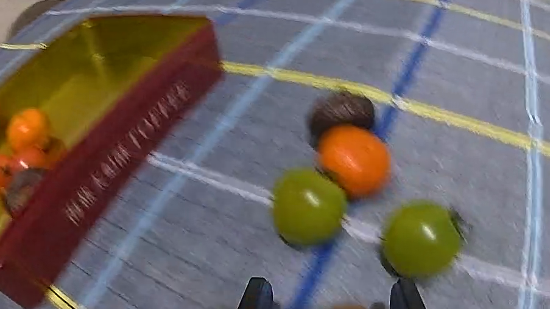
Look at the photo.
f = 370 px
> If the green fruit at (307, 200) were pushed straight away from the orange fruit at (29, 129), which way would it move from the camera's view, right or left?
right
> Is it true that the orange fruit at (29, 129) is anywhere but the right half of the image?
yes
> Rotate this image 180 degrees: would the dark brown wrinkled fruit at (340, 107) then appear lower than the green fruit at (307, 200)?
yes
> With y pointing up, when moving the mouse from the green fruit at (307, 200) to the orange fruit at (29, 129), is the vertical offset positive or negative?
positive
